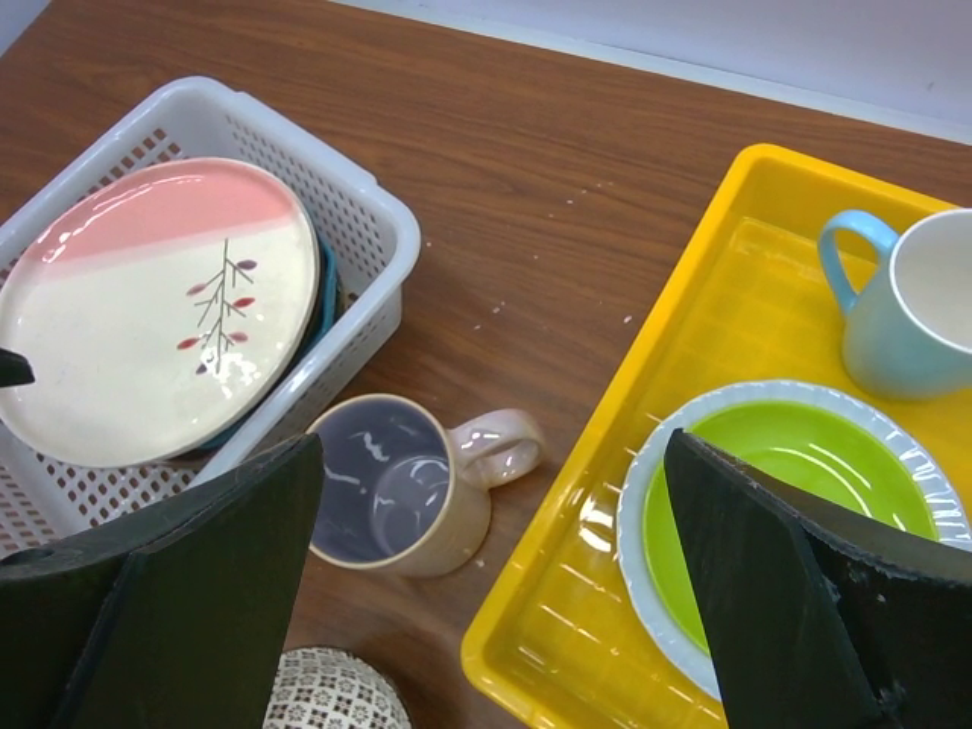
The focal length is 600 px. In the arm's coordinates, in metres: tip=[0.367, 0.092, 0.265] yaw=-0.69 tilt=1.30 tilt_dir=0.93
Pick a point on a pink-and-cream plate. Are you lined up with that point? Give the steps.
Pink-and-cream plate: at (157, 310)
Spot straight below the gripper: (554, 553)
Error right in the picture ≈ -0.231 m
Error up in the picture ≈ 0.135 m
Picture right, in the arm's axes = (cos(yaw), sin(yaw)) = (cos(-0.69), sin(-0.69)) = (0.771, -0.637)
Picture up, in the arm's axes = (-sin(yaw), cos(yaw)) = (0.637, 0.771)
Move = error right * picture right + error up * picture up = -0.231 * (0.771, -0.637) + 0.135 * (0.637, 0.771) = (-0.092, 0.251) m
New position = tip + move = (0.367, 0.092) + (-0.092, 0.251) = (0.275, 0.343) m
Length of the move = sqrt((-0.092)^2 + 0.251^2) = 0.267 m
Lined up (within 0.02 m)? 0.267 >= 0.02, so no
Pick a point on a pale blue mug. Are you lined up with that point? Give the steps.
Pale blue mug: at (908, 319)
Spot straight below the gripper: (554, 553)
Error right in the picture ≈ 0.181 m
Error up in the picture ≈ 0.098 m
Picture right, in the arm's axes = (cos(yaw), sin(yaw)) = (cos(-0.69), sin(-0.69)) = (0.771, -0.637)
Picture up, in the arm's axes = (-sin(yaw), cos(yaw)) = (0.637, 0.771)
Move = error right * picture right + error up * picture up = 0.181 * (0.771, -0.637) + 0.098 * (0.637, 0.771) = (0.202, -0.040) m
New position = tip + move = (0.367, 0.092) + (0.202, -0.040) = (0.569, 0.052) m
Length of the move = sqrt(0.202^2 + (-0.040)^2) = 0.206 m
Lined up (within 0.02 m)? 0.206 >= 0.02, so no
